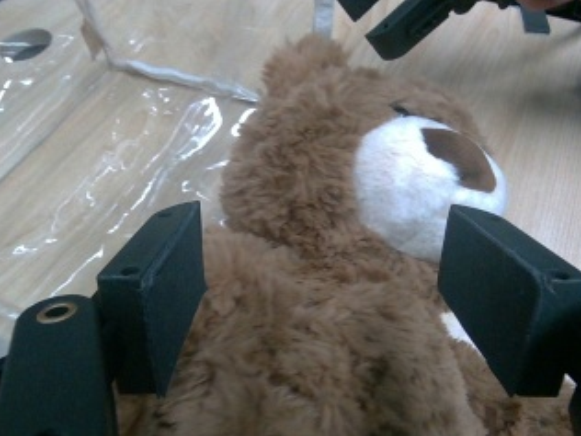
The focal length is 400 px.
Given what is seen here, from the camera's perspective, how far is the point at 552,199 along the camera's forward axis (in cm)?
26.6

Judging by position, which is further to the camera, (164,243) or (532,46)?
(532,46)

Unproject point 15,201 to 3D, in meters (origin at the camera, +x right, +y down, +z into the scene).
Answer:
(-0.195, -0.012, 0.280)

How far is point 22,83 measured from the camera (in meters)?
0.348

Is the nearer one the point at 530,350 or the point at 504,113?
the point at 530,350

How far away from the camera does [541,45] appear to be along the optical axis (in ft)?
1.152

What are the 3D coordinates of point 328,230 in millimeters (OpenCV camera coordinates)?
(14, 5, 148)

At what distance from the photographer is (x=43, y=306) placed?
0.068 meters

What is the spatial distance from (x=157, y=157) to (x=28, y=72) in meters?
0.171

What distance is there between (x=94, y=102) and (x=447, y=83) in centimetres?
29.3

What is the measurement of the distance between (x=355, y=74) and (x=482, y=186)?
0.074 meters

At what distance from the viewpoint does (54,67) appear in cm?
35.9

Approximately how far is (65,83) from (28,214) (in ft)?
0.449

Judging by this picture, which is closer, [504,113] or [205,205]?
[205,205]

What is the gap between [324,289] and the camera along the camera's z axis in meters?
0.135

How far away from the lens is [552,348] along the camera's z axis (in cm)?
7.0

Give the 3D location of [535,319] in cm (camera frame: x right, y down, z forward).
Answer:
(4.3, 1.8, 6.9)

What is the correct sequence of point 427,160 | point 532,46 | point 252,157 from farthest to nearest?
point 532,46 > point 252,157 > point 427,160

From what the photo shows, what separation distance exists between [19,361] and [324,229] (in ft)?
0.351

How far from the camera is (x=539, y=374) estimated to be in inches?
2.86

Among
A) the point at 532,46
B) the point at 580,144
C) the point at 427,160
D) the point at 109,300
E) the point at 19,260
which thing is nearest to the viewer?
the point at 109,300

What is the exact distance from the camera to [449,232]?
9.9 centimetres

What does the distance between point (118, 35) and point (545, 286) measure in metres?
0.422
